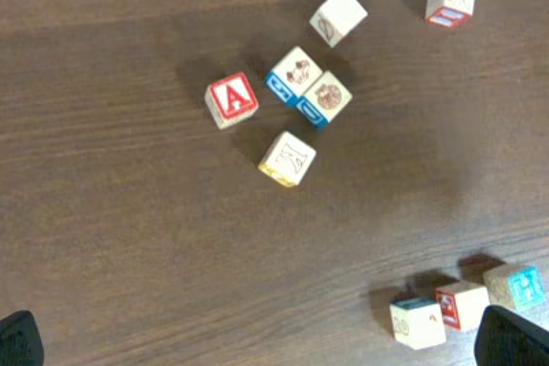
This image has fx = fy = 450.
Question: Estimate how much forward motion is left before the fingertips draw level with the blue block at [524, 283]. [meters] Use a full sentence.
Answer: Along where the gripper points, the separation between its tips and the blue block at [524, 283] is 0.215 meters.

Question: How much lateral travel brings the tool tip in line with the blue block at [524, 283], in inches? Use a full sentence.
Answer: To line the gripper up with the blue block at [524, 283], it needs to move 8.4 inches right.

